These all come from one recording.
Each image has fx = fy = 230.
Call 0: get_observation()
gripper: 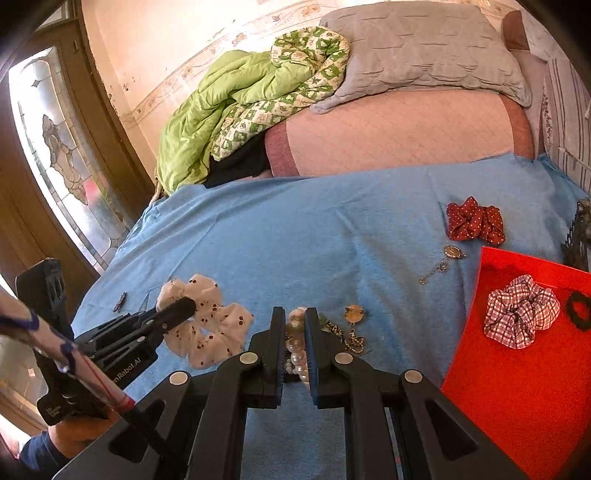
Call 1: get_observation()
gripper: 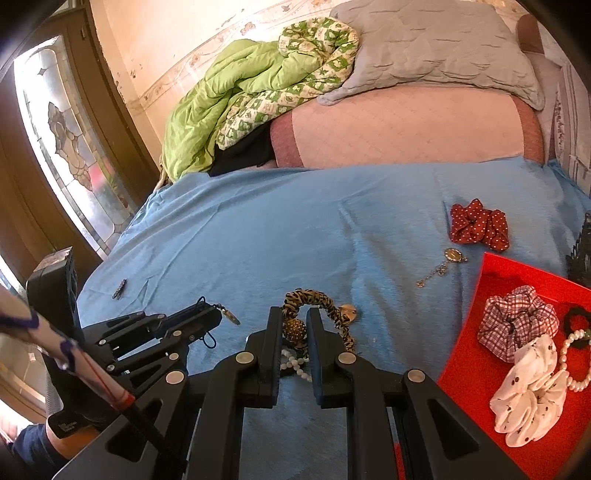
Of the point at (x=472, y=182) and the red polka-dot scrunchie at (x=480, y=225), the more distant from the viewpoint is the point at (x=472, y=182).
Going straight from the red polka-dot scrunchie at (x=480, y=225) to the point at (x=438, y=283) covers 98 mm.
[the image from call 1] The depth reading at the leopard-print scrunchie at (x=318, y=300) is 139 mm.
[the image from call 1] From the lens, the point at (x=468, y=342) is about 152 mm away.
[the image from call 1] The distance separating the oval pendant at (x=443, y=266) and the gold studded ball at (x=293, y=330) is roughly 214 mm.
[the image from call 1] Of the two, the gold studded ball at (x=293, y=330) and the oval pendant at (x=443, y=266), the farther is the oval pendant.
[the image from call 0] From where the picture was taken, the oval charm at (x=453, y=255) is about 235 mm away.
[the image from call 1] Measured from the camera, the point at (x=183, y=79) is 737 mm away.
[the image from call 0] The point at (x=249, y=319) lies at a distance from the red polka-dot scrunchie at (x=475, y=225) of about 291 mm.
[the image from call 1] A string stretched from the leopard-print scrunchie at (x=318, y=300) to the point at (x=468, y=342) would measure 157 mm.
